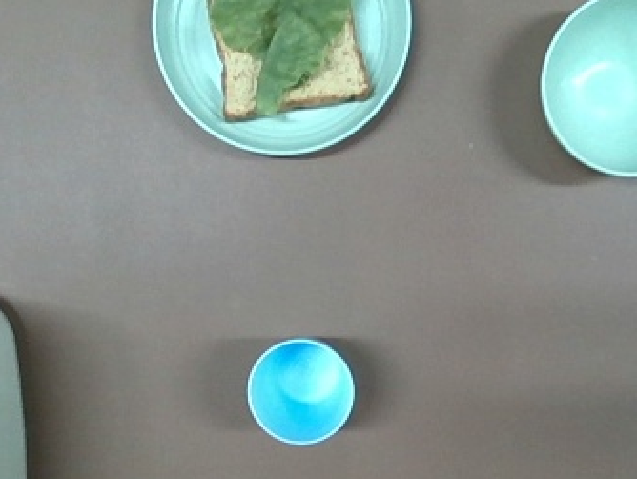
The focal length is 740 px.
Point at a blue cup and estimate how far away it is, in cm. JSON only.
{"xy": [300, 384], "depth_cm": 61.5}
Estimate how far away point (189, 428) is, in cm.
62.5
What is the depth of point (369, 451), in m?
0.624
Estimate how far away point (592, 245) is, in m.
0.601
